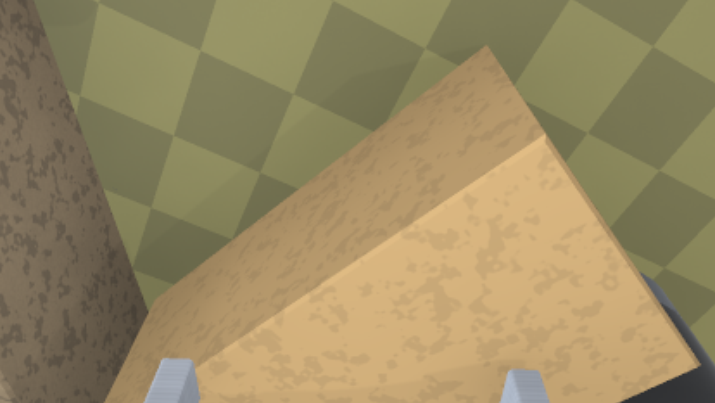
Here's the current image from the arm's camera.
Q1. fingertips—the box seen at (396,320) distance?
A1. Something like 2 centimeters.

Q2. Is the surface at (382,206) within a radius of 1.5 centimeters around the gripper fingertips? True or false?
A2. False.

